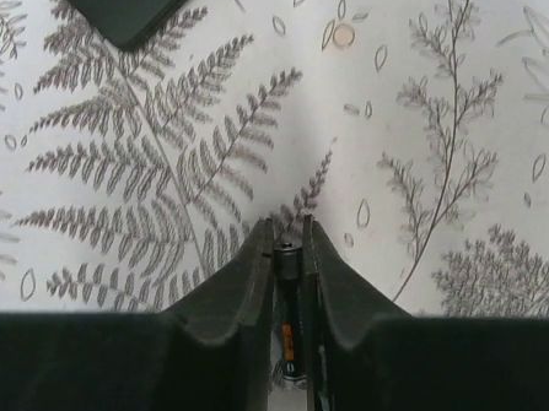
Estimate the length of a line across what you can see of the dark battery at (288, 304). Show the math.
Actual size ≈ 4.1 cm
Endpoints: (287, 243), (290, 380)
Size in pixels = √((290 − 287)² + (380 − 243)²) = 137 px
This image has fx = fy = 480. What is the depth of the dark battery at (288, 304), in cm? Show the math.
Distance = focal length × actual size ÷ size in pixels = 480 × 4.1 ÷ 137 = 14.4 cm
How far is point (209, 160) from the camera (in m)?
0.15
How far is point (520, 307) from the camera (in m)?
0.15
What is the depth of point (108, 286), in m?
0.15
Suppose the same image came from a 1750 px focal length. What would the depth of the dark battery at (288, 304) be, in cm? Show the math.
Distance = focal length × actual size ÷ size in pixels = 1750 × 4.1 ÷ 137 = 52.4 cm
